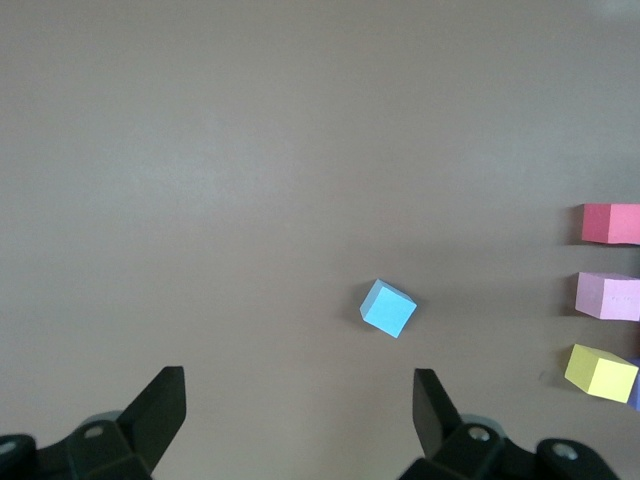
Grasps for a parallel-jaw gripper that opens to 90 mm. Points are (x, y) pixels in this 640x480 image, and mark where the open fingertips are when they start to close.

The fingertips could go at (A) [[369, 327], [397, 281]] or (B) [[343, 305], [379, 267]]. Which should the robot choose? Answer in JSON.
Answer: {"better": "A", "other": "misses"}

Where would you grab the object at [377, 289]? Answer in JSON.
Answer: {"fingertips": [[372, 330], [400, 281]]}

